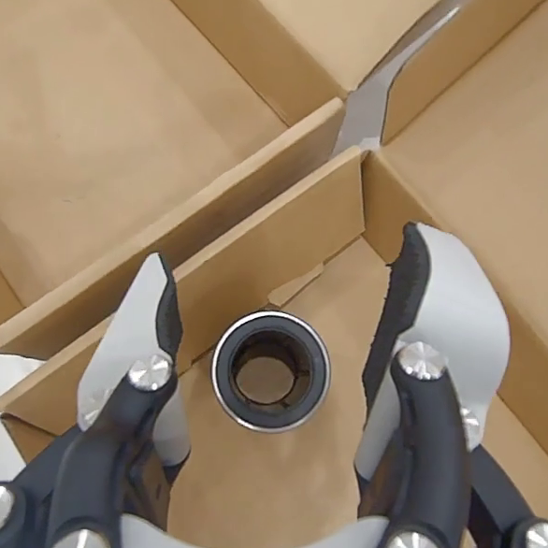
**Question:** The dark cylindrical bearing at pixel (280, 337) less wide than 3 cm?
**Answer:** no

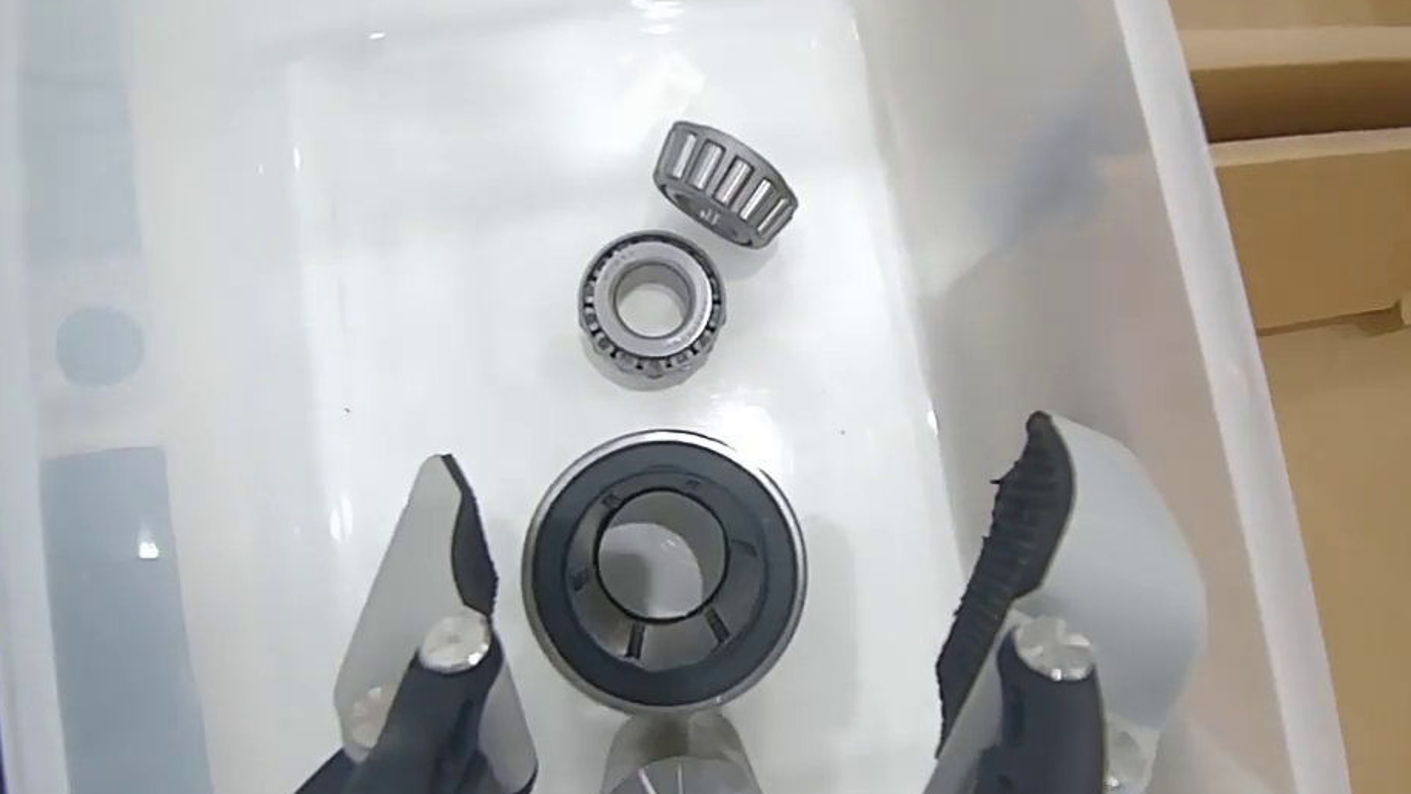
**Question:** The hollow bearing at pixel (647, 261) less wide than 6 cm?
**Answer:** yes

